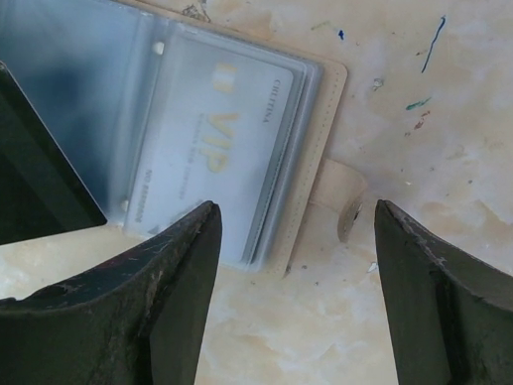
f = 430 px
Cutting the photo along a vertical line between the dark card located at [7, 157] and the pale VIP card located at [220, 137], which half, right or left, would the pale VIP card located at [220, 137] end up in? Return JSON. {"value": "right"}
If my eyes are on the dark card located at [7, 157] and I'm where the camera is, should I glance left or right to spot the pale VIP card located at [220, 137]? Return JSON. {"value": "right"}
